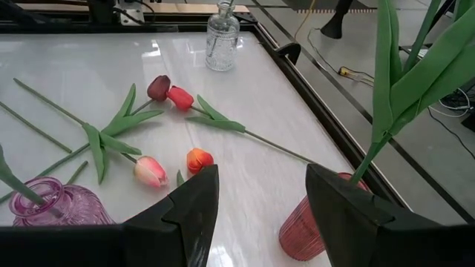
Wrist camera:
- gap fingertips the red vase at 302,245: 18.8 centimeters
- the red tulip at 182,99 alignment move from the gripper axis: 11.0 centimeters left; 3.0 centimeters down
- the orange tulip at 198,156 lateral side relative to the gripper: Left
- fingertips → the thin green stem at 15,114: 42.5 centimeters
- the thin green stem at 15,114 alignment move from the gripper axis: 34.5 centimeters left; 4.0 centimeters down
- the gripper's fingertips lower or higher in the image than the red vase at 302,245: Higher
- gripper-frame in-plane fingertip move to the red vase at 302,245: 5.5 centimeters right; 14.6 centimeters down
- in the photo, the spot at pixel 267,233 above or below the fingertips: Below
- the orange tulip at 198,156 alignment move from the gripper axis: 6.9 centimeters left; 8.7 centimeters down
